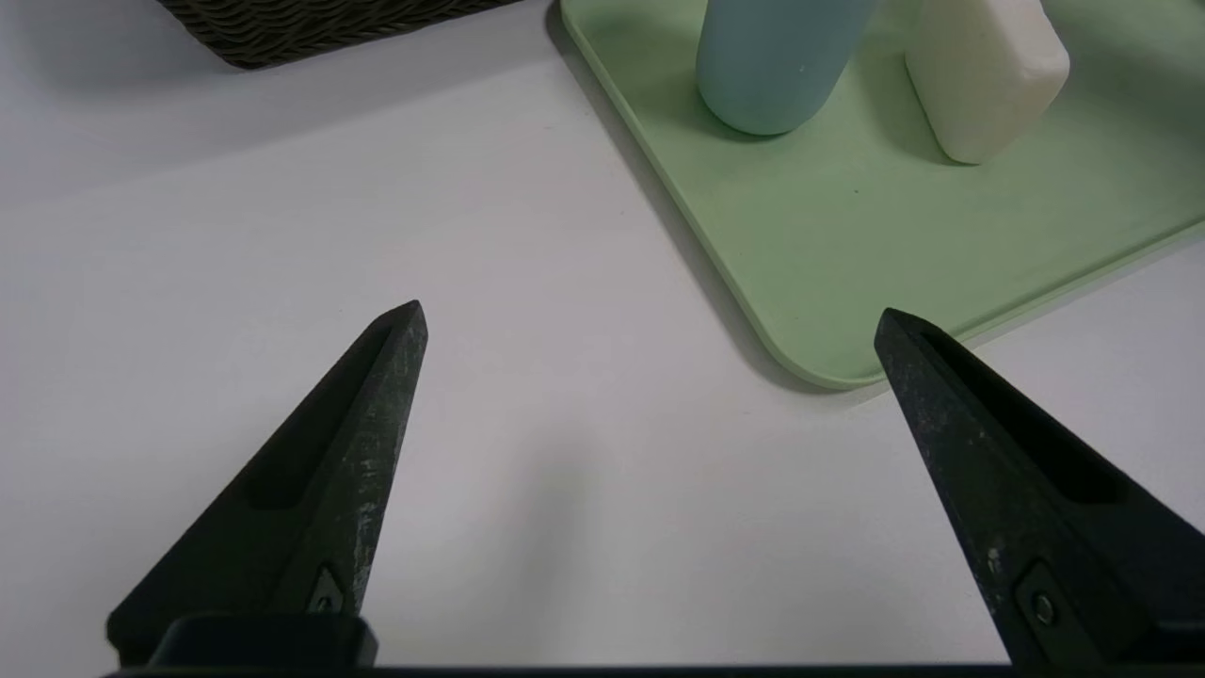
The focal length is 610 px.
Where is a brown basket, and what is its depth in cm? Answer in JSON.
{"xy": [261, 34], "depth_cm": 28.0}
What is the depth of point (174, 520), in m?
0.21
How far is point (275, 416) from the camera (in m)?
0.23
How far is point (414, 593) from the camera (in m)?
0.20
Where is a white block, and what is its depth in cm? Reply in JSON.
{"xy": [989, 62], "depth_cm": 26.2}
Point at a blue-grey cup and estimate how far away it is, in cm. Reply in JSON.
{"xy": [776, 43], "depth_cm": 24.7}
